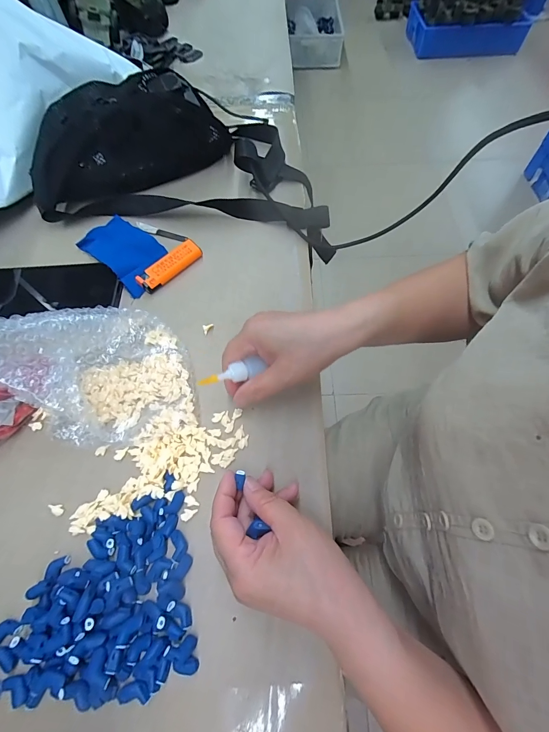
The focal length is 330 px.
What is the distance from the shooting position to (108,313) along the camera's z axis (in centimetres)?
29.6

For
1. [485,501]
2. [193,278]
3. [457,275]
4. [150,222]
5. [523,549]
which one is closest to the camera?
[523,549]

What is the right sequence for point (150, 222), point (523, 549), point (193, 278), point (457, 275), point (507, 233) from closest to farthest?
point (523, 549)
point (507, 233)
point (457, 275)
point (193, 278)
point (150, 222)

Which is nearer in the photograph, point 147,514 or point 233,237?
point 147,514

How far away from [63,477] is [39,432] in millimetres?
53

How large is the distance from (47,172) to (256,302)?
0.326 metres

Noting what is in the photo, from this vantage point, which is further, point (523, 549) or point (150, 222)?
point (150, 222)

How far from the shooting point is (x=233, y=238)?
0.412 meters

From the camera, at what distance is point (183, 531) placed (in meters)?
0.261

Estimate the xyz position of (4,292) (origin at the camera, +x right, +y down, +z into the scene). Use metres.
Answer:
(-0.380, -0.103, 0.457)

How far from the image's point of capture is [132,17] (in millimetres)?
672

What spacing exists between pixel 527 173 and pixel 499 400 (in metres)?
1.972

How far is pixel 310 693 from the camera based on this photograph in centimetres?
22.0

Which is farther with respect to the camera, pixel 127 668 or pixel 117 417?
pixel 117 417

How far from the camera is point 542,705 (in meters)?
0.152

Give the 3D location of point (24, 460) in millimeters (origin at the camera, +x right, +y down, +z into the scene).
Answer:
(-227, 86, 295)

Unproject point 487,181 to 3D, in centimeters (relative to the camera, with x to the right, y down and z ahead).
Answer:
(108.4, -94.0, 165.9)

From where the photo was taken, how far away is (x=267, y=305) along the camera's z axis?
0.362 meters

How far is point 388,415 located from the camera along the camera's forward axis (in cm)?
44.5

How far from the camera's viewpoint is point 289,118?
0.542 m

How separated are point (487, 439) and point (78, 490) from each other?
317mm

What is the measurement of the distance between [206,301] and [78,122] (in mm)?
276

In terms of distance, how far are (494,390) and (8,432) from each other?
38.8 centimetres
